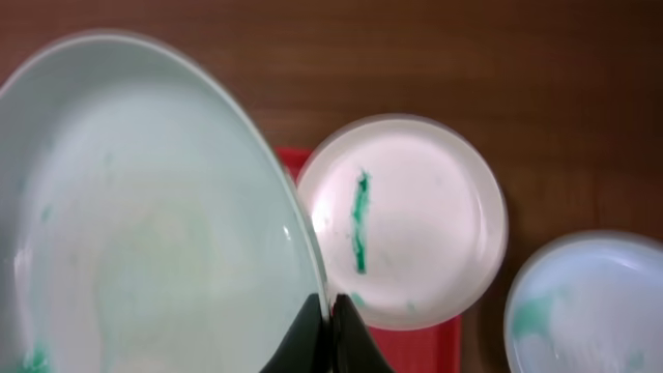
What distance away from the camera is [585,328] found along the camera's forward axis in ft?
0.910

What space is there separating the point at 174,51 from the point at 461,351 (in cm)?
46.7

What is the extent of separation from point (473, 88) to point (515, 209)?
14.2 cm

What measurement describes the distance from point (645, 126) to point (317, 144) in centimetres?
33.7

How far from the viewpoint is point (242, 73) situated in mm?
409

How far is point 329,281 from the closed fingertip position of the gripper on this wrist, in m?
0.222

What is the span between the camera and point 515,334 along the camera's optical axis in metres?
0.277

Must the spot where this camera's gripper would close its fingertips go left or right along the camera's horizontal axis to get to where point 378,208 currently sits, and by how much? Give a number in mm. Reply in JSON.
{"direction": "right", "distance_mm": 48}

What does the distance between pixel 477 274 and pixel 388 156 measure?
130mm

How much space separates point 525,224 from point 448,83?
17.2 centimetres

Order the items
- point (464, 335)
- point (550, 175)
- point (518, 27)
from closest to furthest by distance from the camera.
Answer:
point (464, 335), point (550, 175), point (518, 27)

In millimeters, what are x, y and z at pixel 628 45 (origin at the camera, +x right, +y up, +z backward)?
(338, 158, -375)

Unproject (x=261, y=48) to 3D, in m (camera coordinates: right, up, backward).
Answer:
(-0.084, 0.172, -0.420)

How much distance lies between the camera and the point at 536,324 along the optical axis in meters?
0.281

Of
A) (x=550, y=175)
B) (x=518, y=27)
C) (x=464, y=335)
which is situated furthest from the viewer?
(x=518, y=27)

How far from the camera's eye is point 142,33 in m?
0.448

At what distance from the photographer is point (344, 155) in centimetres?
32.8

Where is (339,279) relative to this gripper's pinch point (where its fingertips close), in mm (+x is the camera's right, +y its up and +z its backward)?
(10, -52, -215)

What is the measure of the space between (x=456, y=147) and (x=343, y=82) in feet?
0.517

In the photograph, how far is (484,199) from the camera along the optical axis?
29.3cm

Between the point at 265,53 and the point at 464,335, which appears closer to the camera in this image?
the point at 464,335

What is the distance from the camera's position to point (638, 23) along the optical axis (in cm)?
38.4

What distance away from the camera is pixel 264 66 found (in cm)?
40.9

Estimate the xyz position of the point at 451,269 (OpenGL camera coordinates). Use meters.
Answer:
(0.109, -0.075, -0.298)

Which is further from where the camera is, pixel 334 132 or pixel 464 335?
pixel 334 132

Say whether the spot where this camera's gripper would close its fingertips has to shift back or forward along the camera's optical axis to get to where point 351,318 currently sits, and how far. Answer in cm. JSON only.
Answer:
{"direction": "back", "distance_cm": 2.0}

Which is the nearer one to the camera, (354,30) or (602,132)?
(602,132)
